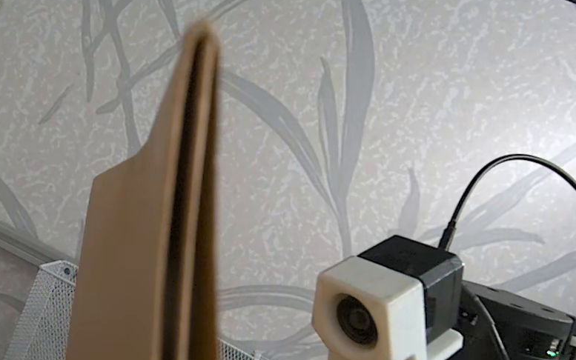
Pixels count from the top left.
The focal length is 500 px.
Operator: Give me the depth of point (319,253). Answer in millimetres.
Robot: Roughly 733mm.
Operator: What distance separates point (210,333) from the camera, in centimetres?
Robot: Roughly 9.5cm.
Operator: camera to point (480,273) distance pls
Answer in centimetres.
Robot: Roughly 75.9cm.
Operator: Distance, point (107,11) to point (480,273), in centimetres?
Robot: Roughly 62.6cm.
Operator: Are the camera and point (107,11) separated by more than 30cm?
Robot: Yes.
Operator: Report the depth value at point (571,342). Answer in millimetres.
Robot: Roughly 267mm.
